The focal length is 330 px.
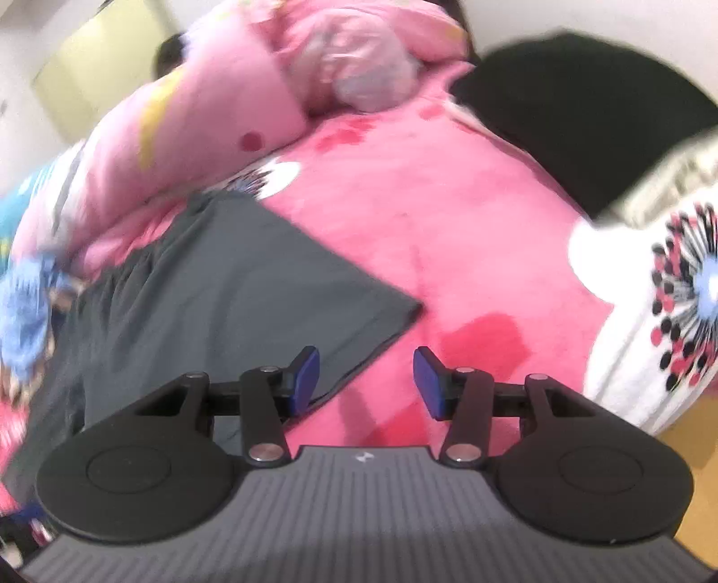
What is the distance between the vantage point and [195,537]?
0.03 metres

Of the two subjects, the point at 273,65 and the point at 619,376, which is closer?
the point at 619,376

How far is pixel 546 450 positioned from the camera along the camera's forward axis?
0.05 meters

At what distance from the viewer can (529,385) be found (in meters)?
0.09

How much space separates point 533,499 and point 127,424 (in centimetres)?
8.1

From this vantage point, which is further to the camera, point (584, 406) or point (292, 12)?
point (292, 12)

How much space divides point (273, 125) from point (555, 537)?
0.54 meters

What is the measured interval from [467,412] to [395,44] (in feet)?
1.67

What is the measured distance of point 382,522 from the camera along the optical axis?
0.132 feet

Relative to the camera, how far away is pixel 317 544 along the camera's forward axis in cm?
3.6

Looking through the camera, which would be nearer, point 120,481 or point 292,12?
point 120,481

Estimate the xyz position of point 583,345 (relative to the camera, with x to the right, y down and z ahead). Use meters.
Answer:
(0.109, 0.028, 0.140)

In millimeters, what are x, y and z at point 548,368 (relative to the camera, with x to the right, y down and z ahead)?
(87, 38, 140)

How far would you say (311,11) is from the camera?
1.281ft

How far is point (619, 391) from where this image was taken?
0.11 metres

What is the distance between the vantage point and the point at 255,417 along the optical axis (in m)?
0.07

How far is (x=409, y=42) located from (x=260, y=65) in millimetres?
227
